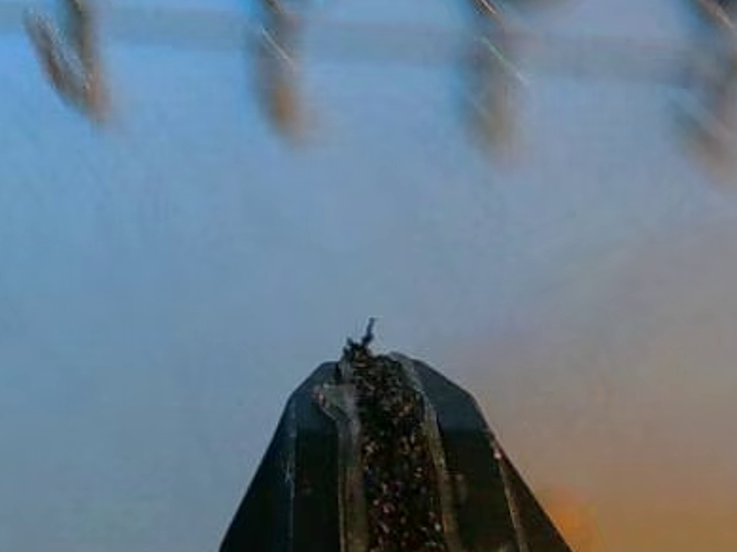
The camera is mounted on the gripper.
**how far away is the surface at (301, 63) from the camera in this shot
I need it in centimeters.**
Roughly 16.3 cm.

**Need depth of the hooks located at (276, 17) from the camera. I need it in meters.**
Around 0.163 m.

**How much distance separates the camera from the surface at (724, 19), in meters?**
About 0.158 m.

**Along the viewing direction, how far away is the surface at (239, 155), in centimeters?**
16.6 cm, roughly.

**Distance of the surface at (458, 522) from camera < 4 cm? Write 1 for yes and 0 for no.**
0

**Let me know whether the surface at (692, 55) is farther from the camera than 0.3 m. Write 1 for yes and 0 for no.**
0

